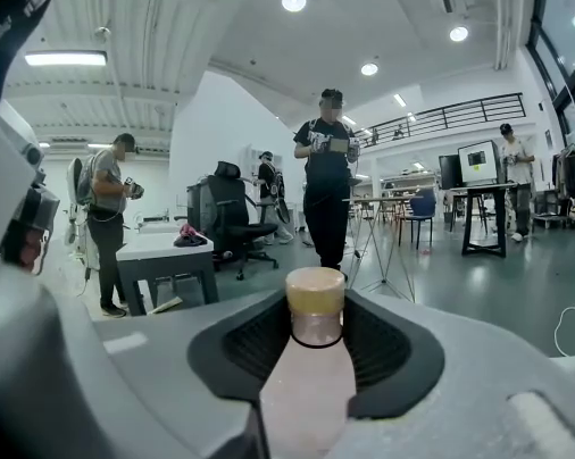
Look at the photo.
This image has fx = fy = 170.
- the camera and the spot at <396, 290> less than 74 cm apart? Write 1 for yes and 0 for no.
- 0
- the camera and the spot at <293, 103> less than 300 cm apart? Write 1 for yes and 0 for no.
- 0
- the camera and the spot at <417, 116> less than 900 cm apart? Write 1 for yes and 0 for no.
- 1
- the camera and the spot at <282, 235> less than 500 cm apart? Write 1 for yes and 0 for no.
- 1
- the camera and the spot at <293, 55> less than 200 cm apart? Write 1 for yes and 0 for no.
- 0
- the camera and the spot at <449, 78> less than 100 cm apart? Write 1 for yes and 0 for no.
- 0
